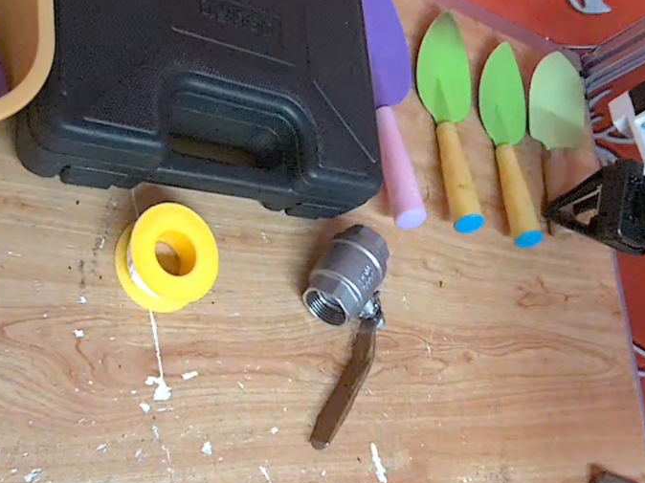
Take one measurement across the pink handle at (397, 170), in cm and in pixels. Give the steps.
Actual size ≈ 10.4 cm
Endpoints: (382, 106), (412, 228)
Size in the image = √((412 - 382)² + (228 - 106)²) = 126 px
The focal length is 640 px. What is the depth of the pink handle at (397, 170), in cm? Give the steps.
Distance = focal length · actual size / size in the image = 640 · 10.4 / 126 = 52.8 cm
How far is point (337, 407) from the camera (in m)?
0.443
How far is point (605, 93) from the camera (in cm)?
82.5
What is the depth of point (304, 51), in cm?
42.7
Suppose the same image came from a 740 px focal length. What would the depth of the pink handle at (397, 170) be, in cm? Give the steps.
Distance = focal length · actual size / size in the image = 740 · 10.4 / 126 = 61.1 cm
